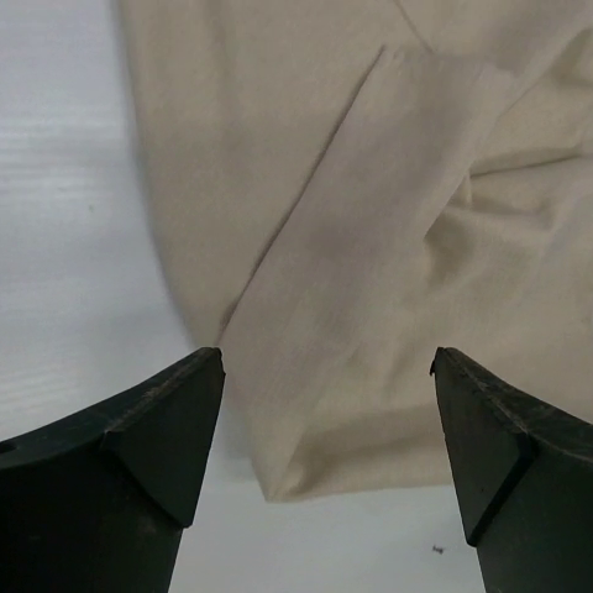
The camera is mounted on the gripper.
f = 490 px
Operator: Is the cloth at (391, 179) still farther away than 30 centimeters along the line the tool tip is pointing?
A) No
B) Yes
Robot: A
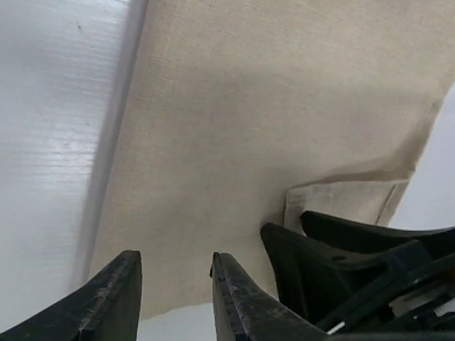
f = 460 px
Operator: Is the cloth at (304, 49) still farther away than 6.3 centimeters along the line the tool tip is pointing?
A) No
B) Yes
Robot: B
